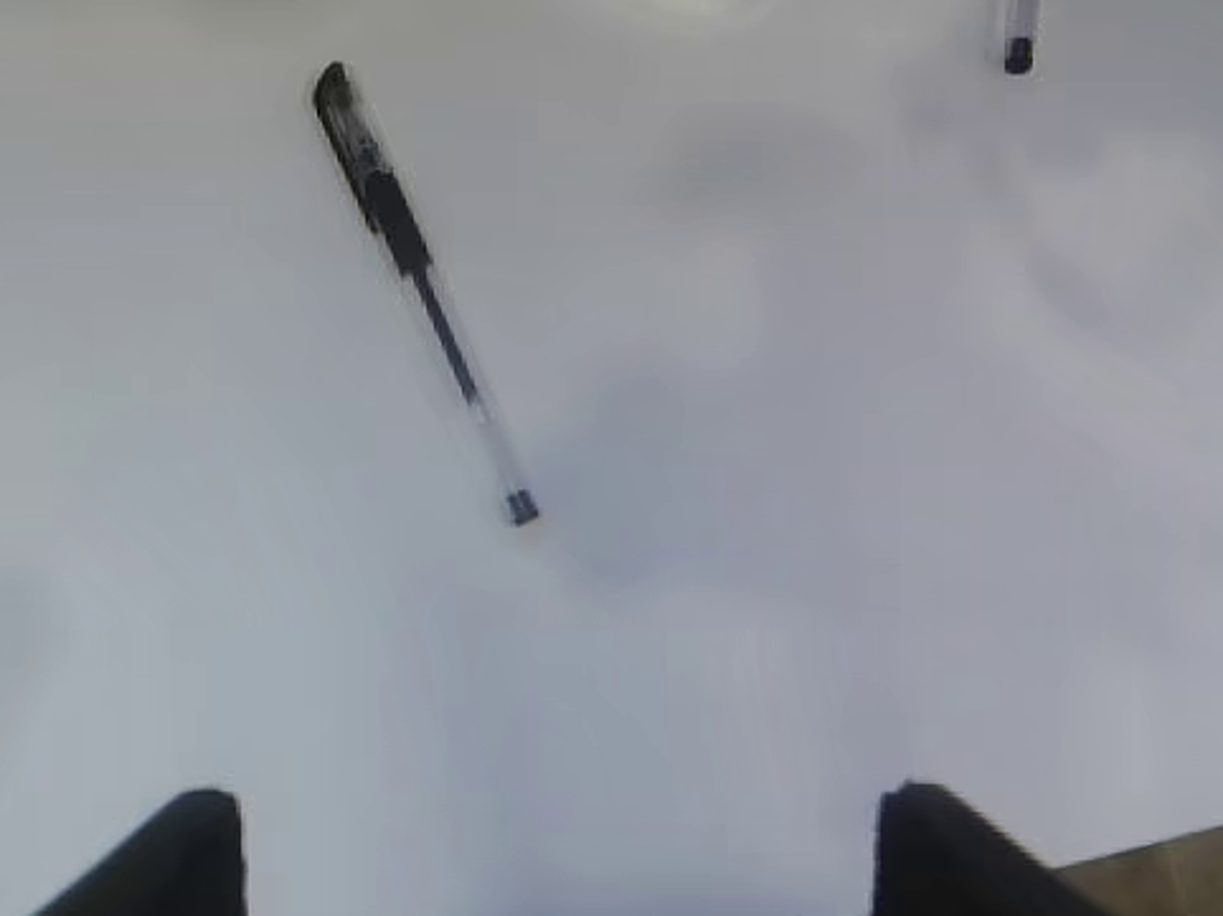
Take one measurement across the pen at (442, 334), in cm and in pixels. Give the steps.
Real span ≈ 15.0 cm
Endpoints: (322, 71), (528, 521)
Span in pixels = sqrt((528 - 322)^2 + (521 - 71)^2) = 495 px
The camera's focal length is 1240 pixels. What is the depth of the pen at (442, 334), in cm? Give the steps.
Distance = focal length * real span / span in pixels = 1240 * 15.0 / 495 = 37.6 cm
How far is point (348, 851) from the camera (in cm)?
34.5
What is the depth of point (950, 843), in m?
0.103
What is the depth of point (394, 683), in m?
0.354
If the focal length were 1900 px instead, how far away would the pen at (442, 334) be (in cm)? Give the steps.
Distance = focal length * real span / span in pixels = 1900 * 15.0 / 495 = 57.6 cm
